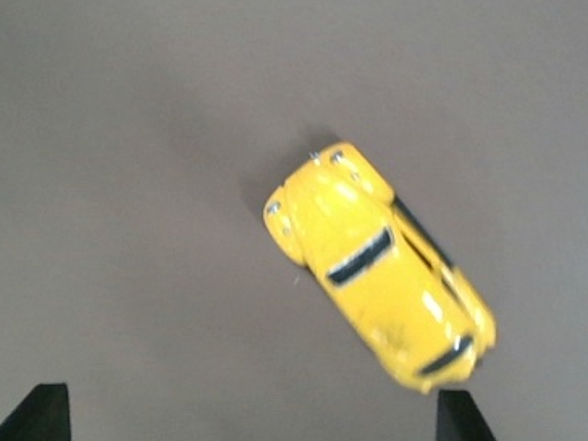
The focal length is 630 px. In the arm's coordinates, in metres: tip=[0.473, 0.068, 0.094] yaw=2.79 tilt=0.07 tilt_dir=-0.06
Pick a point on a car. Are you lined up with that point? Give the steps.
Car: at (377, 265)
Spot straight below the gripper: (286, 284)
Gap right in the picture ≈ 0.035 m
Gap up in the picture ≈ 0.018 m
Picture right, in the arm's axes = (cos(yaw), sin(yaw)) = (cos(2.79), sin(2.79)) = (-0.939, 0.344)
Picture up, in the arm's axes = (-sin(yaw), cos(yaw)) = (-0.344, -0.939)
Move = gap right * picture right + gap up * picture up = 0.035 * (-0.939, 0.344) + 0.018 * (-0.344, -0.939) = (-0.039, -0.005) m
Goal = tip + move = (0.473, 0.068) + (-0.039, -0.005) = (0.434, 0.063) m
Length of the move = sqrt((-0.039)^2 + (-0.005)^2) = 0.039 m
Lined up (within 0.02 m)? 0.039 >= 0.02, so no
